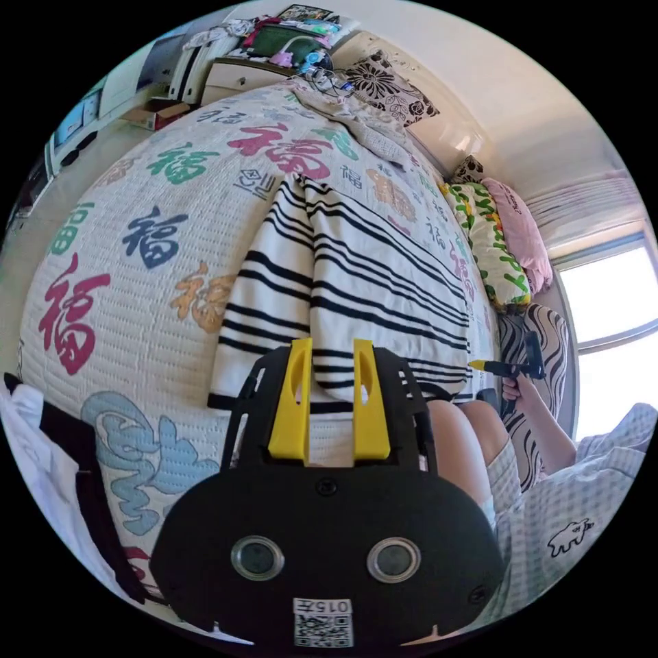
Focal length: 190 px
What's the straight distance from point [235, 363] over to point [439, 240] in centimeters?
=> roughly 67.2 cm
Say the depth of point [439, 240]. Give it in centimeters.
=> roughly 53.1 cm
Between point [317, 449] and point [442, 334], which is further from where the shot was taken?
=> point [442, 334]
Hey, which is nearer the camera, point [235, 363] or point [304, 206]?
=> point [235, 363]
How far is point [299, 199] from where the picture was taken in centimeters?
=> roughly 24.2 cm
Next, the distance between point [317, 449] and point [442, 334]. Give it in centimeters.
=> roughly 35.1 cm
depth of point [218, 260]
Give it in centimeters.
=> roughly 17.4 cm
